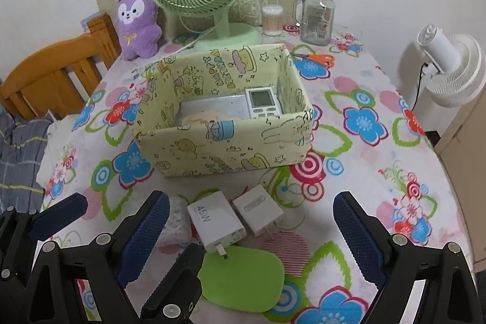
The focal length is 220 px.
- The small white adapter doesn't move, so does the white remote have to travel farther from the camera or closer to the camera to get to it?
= closer
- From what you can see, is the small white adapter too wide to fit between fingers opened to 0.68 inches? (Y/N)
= Y
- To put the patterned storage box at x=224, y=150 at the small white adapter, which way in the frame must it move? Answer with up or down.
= down
